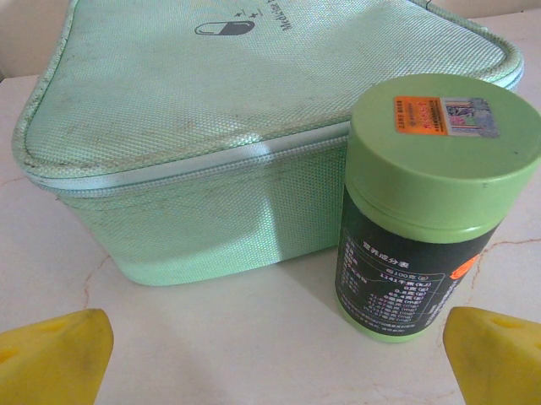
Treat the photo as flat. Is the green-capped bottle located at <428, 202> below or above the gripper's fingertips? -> In the photo, the green-capped bottle located at <428, 202> is above the gripper's fingertips.
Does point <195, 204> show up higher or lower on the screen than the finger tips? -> In the image, point <195, 204> appears higher than the finger tips.
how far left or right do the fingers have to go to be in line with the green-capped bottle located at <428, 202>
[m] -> Something like 0.037 meters right.
